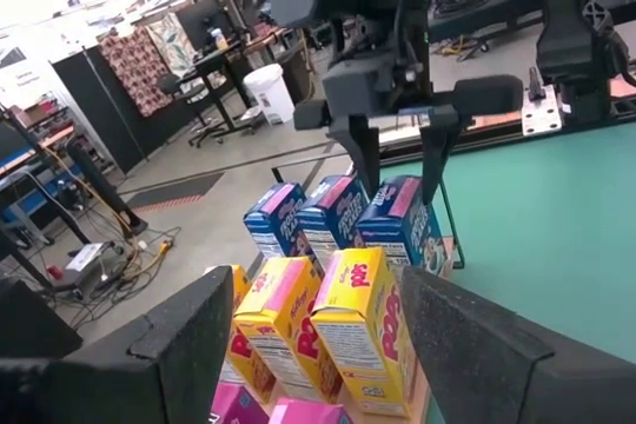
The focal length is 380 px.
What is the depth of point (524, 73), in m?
2.75
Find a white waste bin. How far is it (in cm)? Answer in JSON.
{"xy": [263, 81], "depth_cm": 420.3}
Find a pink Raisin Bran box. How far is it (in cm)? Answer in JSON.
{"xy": [231, 404], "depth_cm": 23.6}
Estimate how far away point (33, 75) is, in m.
4.80
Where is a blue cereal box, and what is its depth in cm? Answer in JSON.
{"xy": [333, 206], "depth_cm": 38.2}
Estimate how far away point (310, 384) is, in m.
0.32
